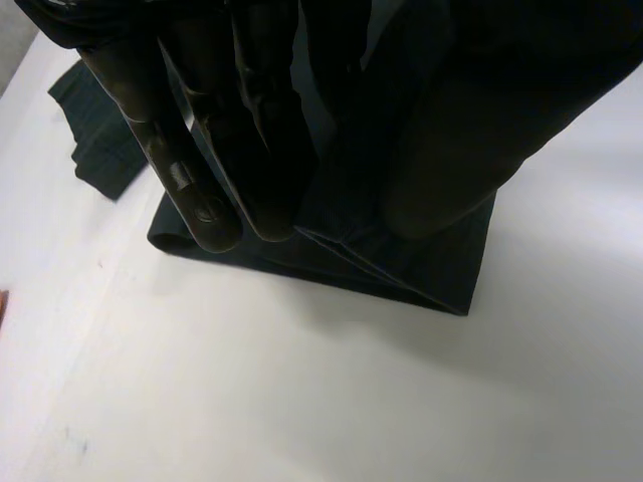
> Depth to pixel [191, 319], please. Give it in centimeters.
Approx. 21.8 centimeters.
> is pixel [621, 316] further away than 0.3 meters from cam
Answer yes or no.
No.
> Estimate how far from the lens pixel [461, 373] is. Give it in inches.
Approx. 5.4 inches.
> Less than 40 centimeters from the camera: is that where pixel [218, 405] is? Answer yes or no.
Yes.
